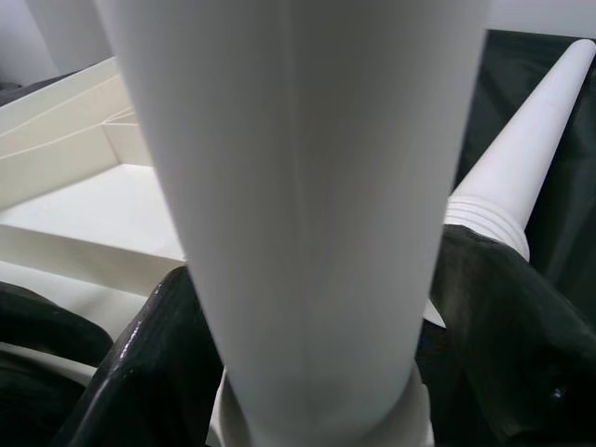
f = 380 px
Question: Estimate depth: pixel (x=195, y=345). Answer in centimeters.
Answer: approximately 6.3 centimeters

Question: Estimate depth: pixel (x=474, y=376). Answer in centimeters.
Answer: approximately 6.8 centimeters

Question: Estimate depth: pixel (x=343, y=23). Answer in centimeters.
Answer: approximately 4.0 centimeters

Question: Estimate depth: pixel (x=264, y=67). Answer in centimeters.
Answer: approximately 4.3 centimeters

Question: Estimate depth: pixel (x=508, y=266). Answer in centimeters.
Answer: approximately 6.7 centimeters

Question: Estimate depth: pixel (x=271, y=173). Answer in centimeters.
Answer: approximately 5.1 centimeters

